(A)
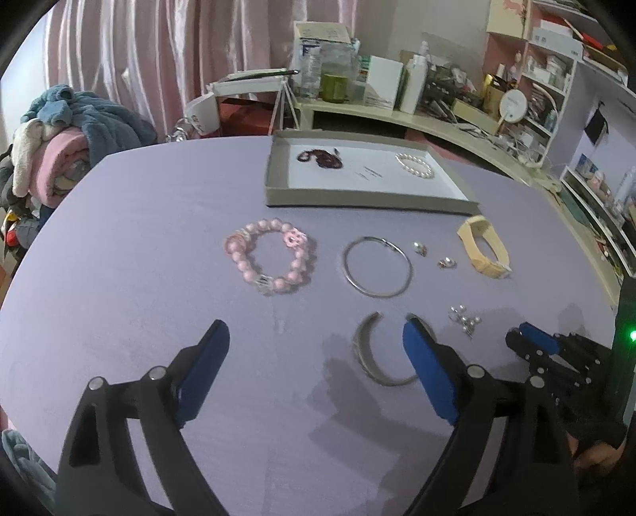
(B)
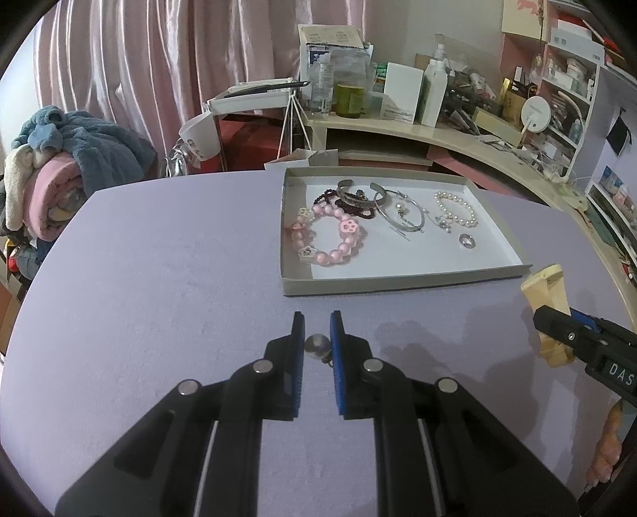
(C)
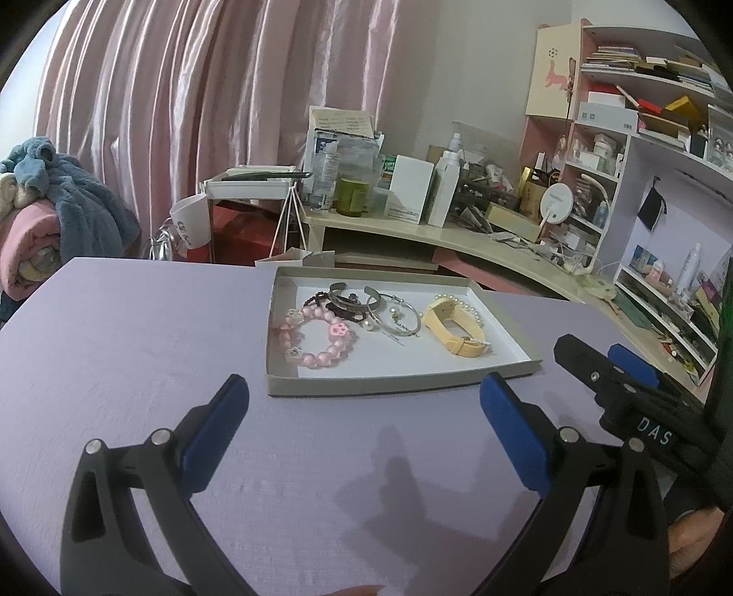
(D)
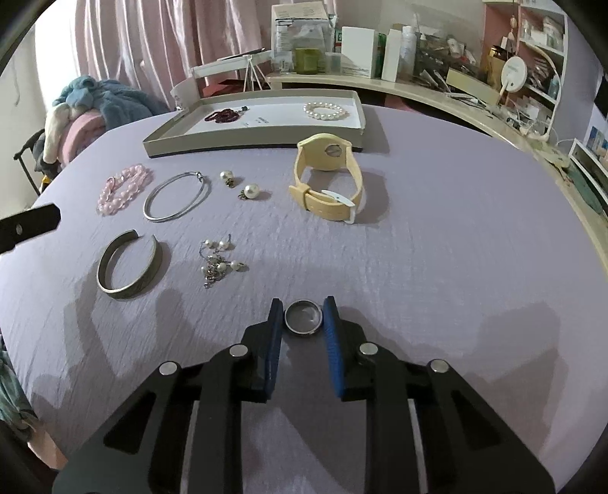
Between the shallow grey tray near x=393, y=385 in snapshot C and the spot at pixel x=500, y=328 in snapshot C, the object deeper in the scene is the spot at pixel x=500, y=328 in snapshot C.
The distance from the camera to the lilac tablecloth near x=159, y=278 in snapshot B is 22.1 cm.
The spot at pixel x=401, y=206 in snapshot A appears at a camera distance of 28.8 cm.
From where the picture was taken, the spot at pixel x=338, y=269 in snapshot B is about 23.6 cm away.
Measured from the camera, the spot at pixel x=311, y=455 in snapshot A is 12.4 cm away.
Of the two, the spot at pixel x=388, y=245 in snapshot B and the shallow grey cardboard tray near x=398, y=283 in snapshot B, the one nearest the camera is the shallow grey cardboard tray near x=398, y=283 in snapshot B.
